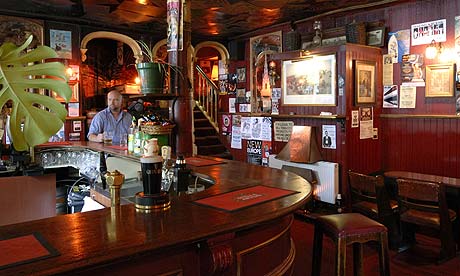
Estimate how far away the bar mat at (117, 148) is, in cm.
439.5
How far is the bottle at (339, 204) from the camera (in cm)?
547.3
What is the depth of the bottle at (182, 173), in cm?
263.1
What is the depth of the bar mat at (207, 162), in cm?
345.3
